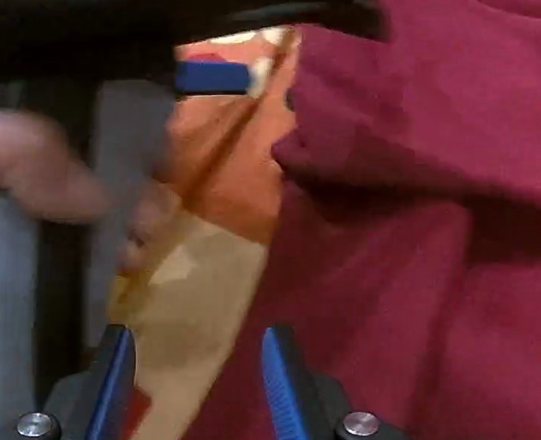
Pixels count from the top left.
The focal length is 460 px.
Looking through the camera, the point at [193, 396] is about 18 cm away.
Of the point at [58, 345] and the point at [370, 393], the camera is farther from the point at [370, 393].
The straight-line distance between the point at [450, 166] and the point at [58, 290] is 15 cm.
The range from the camera to the point at [58, 290] is 12 cm.
By my estimate, the point at [321, 54] is 23 cm from the camera.
Between the point at [147, 61] and the point at [370, 393], the distance is 13 cm.
From the camera's viewpoint, the closer of the point at [147, 61] and the point at [450, 166] is the point at [147, 61].
